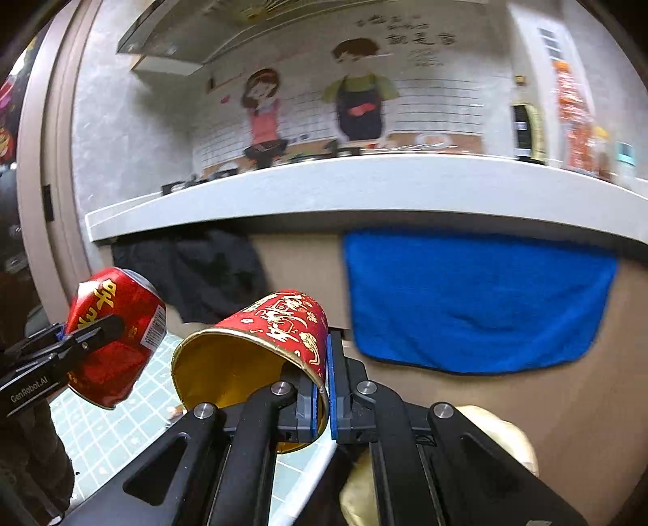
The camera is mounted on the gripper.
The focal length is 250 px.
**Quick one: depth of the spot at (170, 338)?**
53.9 cm

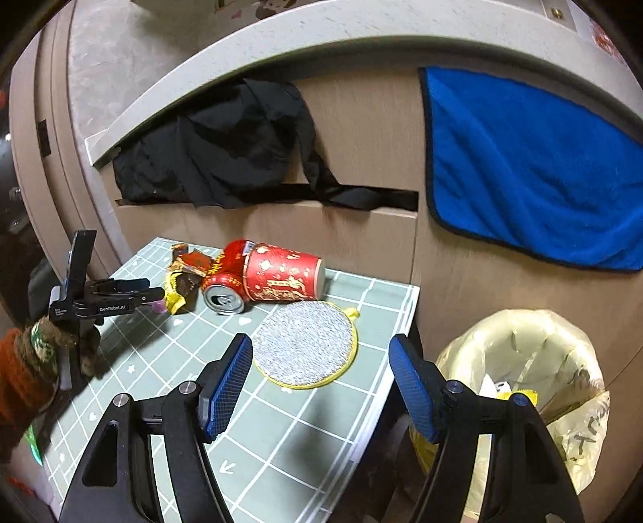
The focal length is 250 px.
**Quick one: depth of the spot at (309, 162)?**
24.2 cm

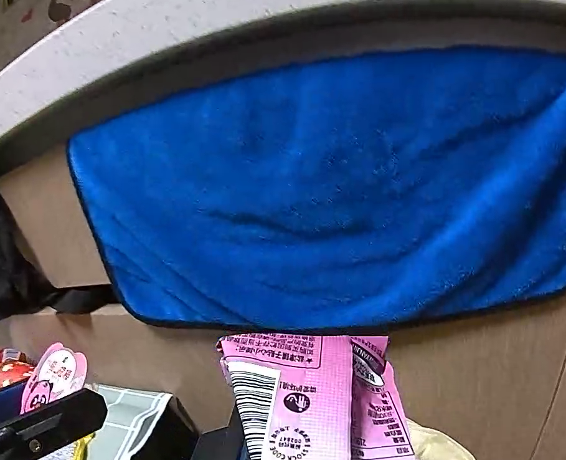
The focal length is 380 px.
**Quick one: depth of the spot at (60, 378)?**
14.3 cm

